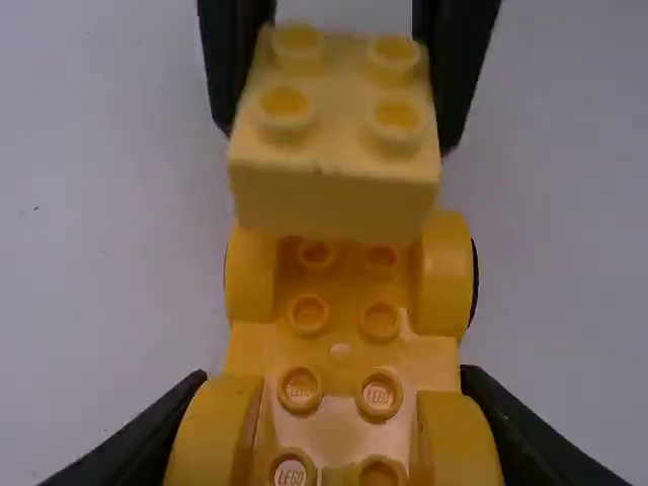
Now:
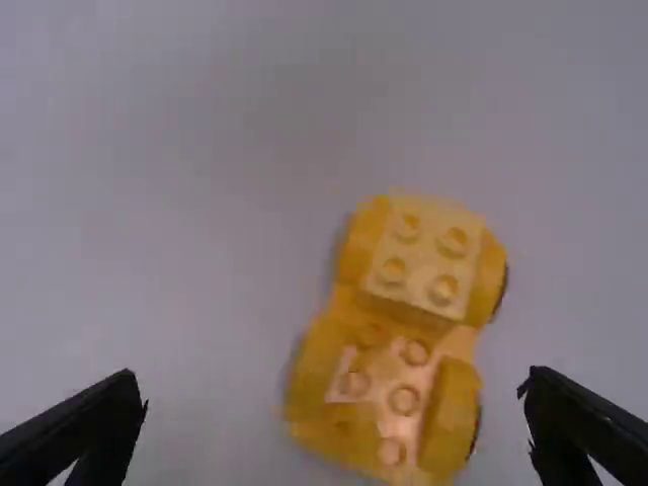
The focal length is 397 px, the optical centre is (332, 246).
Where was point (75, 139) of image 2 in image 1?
out of view
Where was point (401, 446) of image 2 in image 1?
out of view
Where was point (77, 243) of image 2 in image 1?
out of view
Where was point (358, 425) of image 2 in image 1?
out of view
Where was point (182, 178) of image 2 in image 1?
out of view
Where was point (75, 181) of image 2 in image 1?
out of view
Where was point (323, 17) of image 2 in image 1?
[110, 37]
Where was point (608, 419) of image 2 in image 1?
on the gripper
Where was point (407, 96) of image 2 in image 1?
hidden
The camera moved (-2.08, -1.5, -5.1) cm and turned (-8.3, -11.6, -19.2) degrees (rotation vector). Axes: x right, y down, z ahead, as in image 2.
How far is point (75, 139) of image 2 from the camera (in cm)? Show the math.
In image 1: out of view, so can't triangulate
Depth by eye ≈ 20.0 cm
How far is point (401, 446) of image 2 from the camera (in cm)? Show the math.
In image 1: out of view, so can't triangulate
Depth by eye ≈ 12.2 cm
